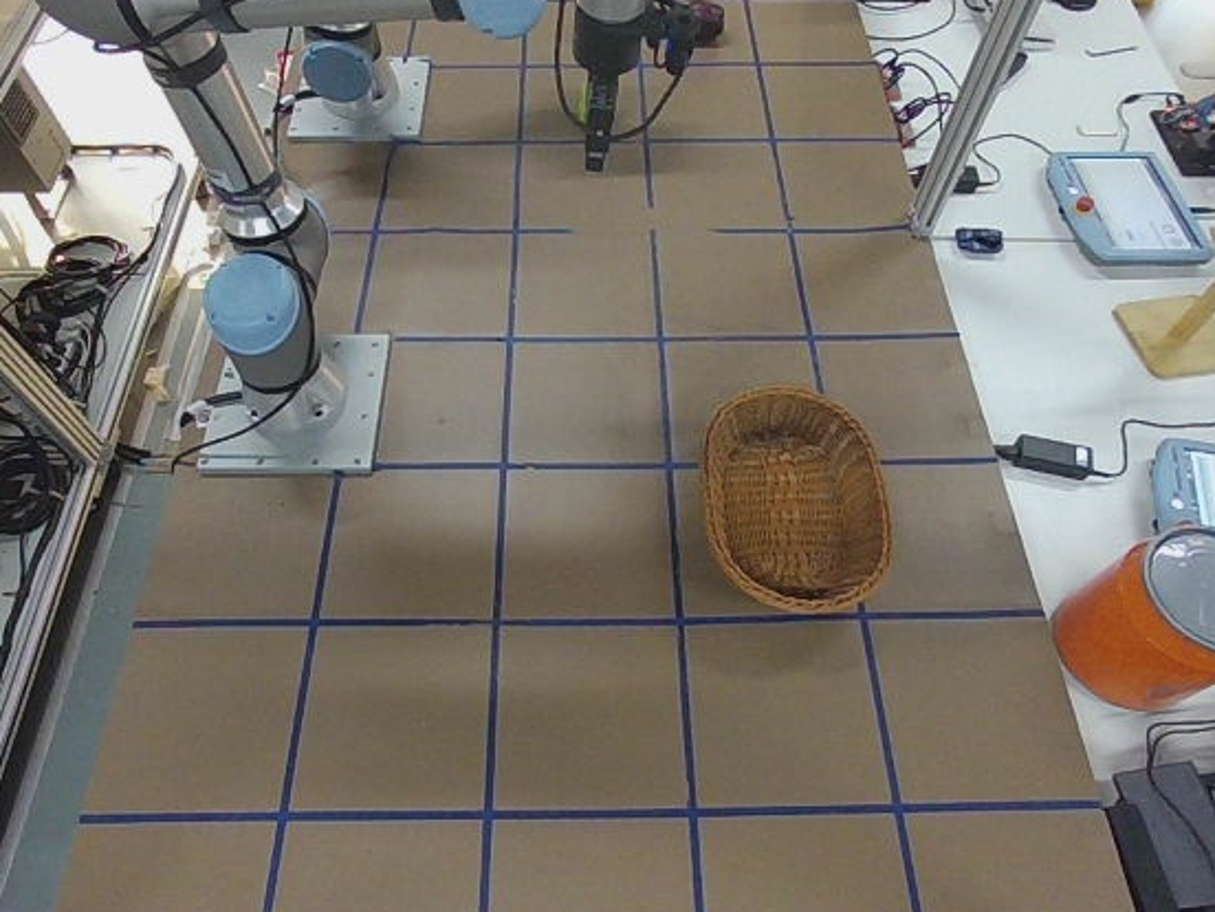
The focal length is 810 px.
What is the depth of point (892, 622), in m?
1.058
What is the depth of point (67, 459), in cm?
194.1
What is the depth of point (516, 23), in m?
0.681
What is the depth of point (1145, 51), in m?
1.812
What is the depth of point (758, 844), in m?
0.929
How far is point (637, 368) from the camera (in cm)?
127.3
